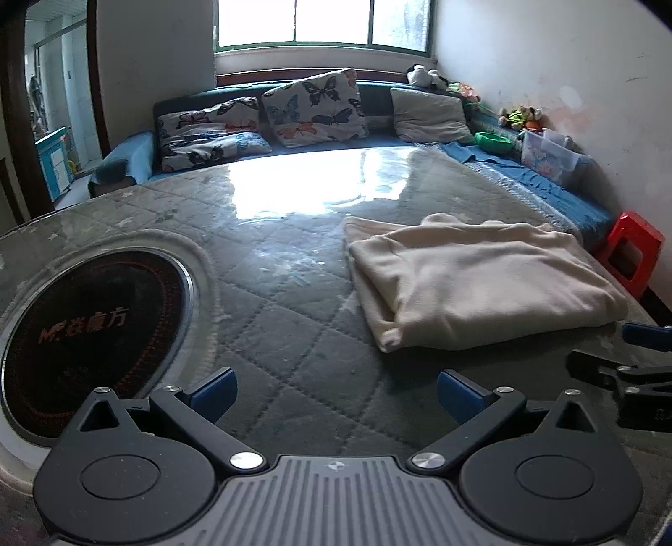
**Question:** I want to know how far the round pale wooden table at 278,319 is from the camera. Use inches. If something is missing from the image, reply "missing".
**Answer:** missing

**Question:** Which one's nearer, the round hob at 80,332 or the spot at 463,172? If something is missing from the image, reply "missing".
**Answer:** The round hob at 80,332

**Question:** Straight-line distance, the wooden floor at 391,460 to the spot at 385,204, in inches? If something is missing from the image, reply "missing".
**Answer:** missing

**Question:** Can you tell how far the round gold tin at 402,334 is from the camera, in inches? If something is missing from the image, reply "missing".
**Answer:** missing

